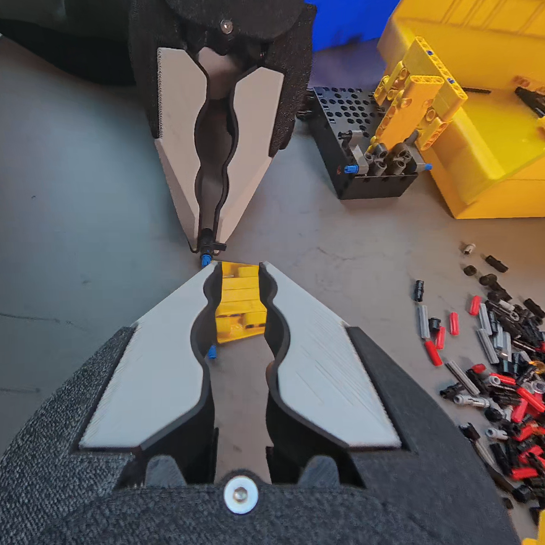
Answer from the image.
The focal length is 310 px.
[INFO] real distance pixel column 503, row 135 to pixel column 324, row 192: 232 mm
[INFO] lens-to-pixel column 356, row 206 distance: 257 mm
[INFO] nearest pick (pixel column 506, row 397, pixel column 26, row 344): pixel column 26, row 344
